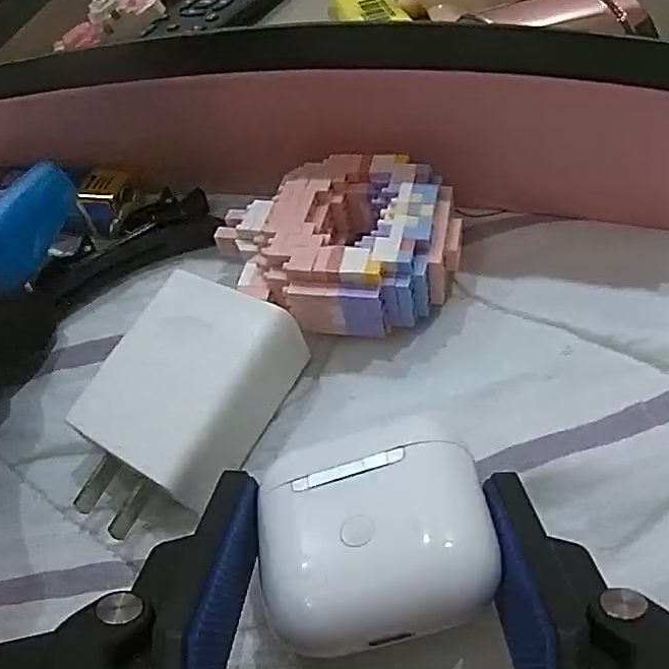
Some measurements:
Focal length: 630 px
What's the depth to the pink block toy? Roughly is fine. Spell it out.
six inches

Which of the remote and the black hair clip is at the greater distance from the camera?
the remote

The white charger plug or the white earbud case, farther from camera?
the white charger plug

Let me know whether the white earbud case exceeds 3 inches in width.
no

